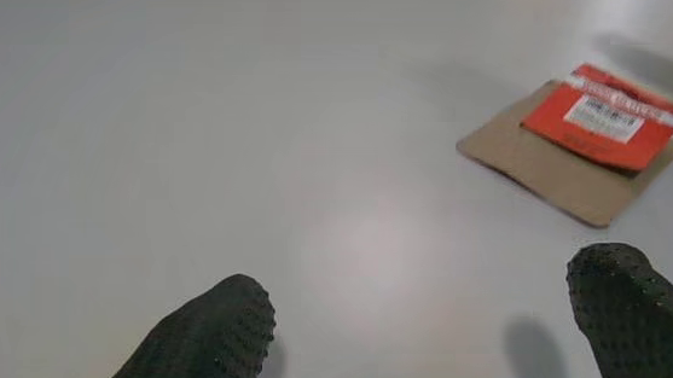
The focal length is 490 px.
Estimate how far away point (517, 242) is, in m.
0.158
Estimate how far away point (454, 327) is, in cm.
13.4
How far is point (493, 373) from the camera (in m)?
0.126
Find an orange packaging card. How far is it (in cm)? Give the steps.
Pixel: (597, 115)
Edges: (552, 94), (664, 146)
Size in pixels = √((664 - 552)² + (146 - 94)²) = 123 px
True size ≈ 5.1 cm
Depth = focal length × true size / size in pixels = 490 × 5.1 / 123 = 20.3 cm
